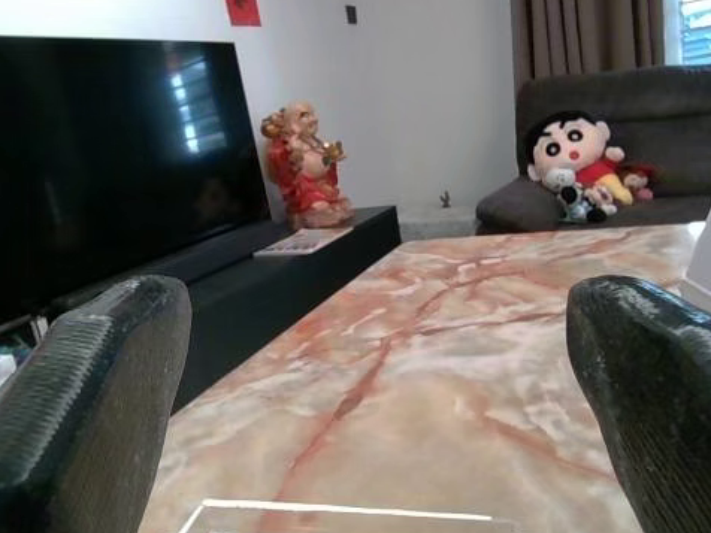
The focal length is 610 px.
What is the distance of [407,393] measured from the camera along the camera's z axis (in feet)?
1.593

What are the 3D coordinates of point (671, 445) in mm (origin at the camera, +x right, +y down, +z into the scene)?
(37, 21, 73)

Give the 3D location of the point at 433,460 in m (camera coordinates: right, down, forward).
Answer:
(0.049, 0.124, 0.392)

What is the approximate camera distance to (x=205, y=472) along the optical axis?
1.388 feet

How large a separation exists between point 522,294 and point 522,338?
0.394 ft

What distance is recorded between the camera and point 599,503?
330 mm

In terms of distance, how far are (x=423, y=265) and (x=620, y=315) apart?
0.760 metres

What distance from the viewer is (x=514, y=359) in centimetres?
51.1

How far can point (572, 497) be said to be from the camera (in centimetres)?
33.7

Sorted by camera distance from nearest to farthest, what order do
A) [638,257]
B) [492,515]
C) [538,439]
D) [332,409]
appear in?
1. [492,515]
2. [538,439]
3. [332,409]
4. [638,257]

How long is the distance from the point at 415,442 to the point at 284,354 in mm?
227

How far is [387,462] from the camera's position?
15.75 inches

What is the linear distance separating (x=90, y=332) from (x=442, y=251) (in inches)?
32.83

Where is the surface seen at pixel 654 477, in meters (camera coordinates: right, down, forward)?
(0.038, 0.026, 0.078)

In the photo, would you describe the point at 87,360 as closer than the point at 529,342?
Yes

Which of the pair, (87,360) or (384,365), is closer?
(87,360)

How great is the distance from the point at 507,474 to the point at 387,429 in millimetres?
99

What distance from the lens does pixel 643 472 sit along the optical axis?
0.081 metres

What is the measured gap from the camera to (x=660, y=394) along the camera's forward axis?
0.075 m

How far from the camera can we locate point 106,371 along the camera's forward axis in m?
0.066

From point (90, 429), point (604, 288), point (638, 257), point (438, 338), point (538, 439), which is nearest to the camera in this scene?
point (90, 429)

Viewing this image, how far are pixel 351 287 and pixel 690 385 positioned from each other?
72.6 cm
